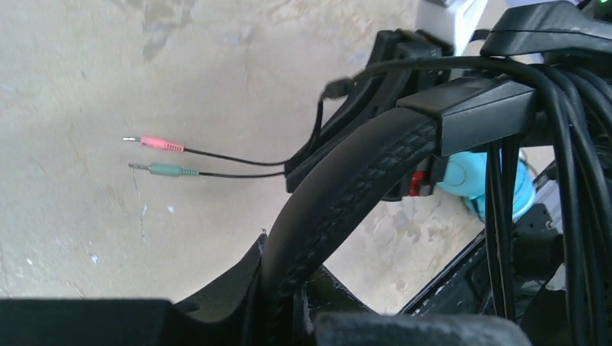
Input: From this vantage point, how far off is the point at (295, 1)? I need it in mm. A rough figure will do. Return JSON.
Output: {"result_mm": 408}
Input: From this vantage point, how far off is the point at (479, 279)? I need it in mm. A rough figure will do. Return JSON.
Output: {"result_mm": 451}
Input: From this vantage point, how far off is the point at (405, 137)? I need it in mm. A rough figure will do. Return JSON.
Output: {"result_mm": 82}
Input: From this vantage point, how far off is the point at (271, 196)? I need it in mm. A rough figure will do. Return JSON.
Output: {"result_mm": 358}
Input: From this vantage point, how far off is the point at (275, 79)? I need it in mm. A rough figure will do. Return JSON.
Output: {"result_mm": 382}
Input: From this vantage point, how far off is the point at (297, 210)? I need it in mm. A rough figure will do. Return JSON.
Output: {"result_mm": 87}
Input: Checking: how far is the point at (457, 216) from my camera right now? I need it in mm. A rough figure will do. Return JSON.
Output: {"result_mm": 467}
